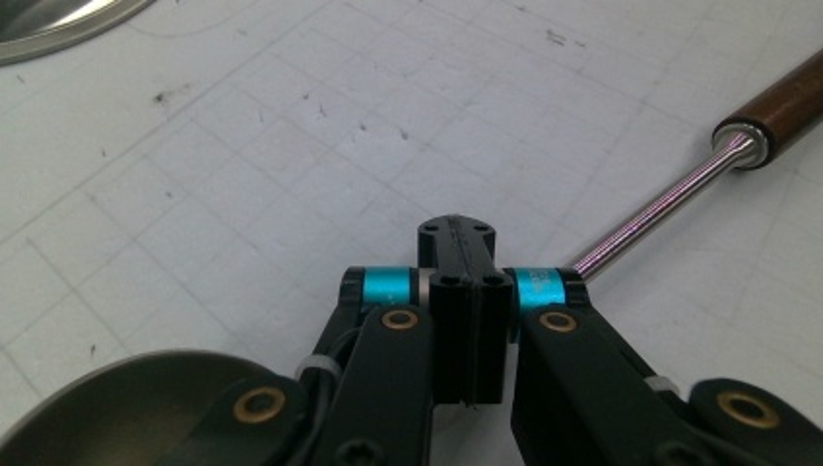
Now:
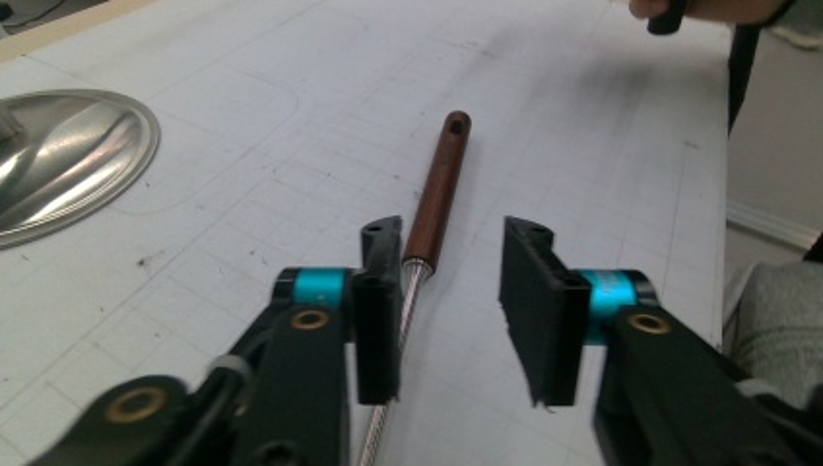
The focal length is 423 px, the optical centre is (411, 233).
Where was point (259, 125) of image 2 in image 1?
out of view
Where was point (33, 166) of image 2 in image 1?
out of view
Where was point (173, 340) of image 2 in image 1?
[189, 204]
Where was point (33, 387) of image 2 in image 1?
[11, 243]
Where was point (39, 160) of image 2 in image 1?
out of view
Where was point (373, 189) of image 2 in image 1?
[486, 23]
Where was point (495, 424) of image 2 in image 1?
hidden
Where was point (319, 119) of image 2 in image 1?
out of view
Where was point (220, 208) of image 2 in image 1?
[268, 35]
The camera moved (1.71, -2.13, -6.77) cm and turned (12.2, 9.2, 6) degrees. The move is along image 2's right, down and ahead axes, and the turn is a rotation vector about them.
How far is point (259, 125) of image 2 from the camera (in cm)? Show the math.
In image 1: out of view, so can't triangulate
Depth by eye: about 28.5 cm
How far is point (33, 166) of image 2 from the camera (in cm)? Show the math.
In image 1: out of view, so can't triangulate
Depth by eye: about 23.4 cm
